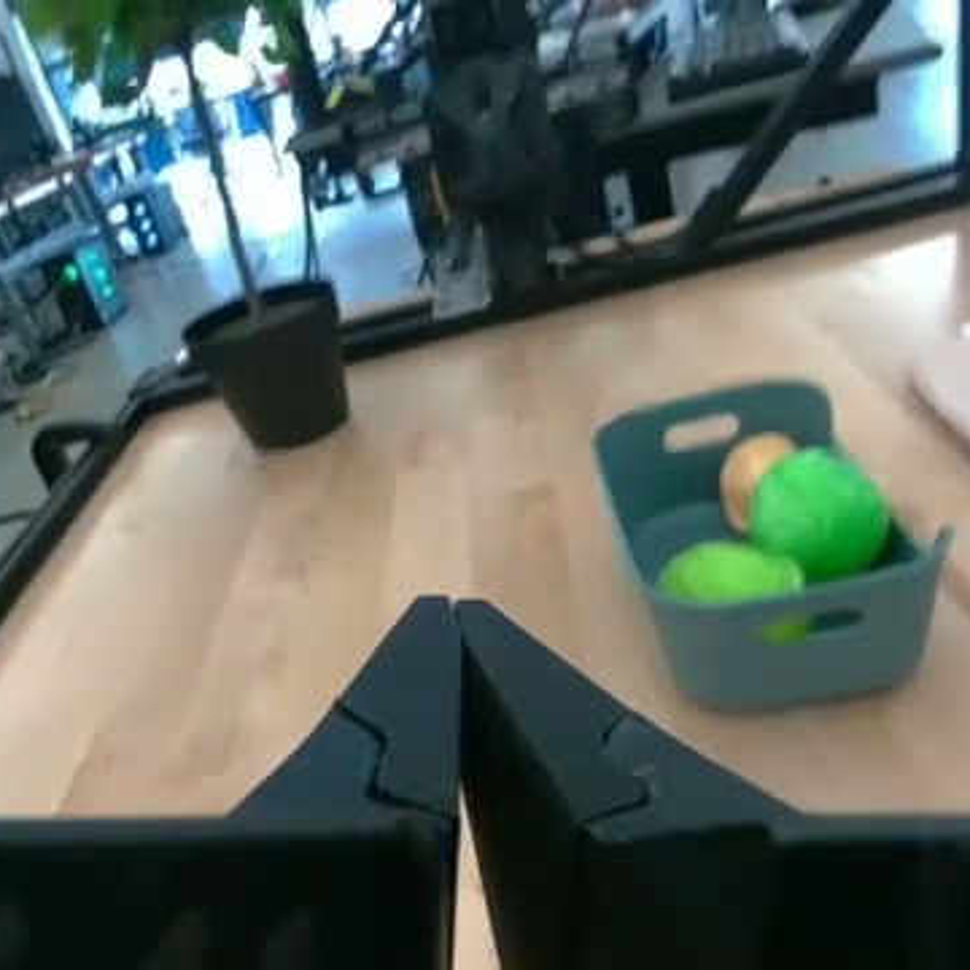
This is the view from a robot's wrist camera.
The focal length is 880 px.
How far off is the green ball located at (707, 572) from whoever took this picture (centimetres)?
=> The image puts the green ball located at (707, 572) at a depth of 32.0 centimetres.
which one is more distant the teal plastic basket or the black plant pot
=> Of the pair the teal plastic basket and the black plant pot, the one farther out is the black plant pot.
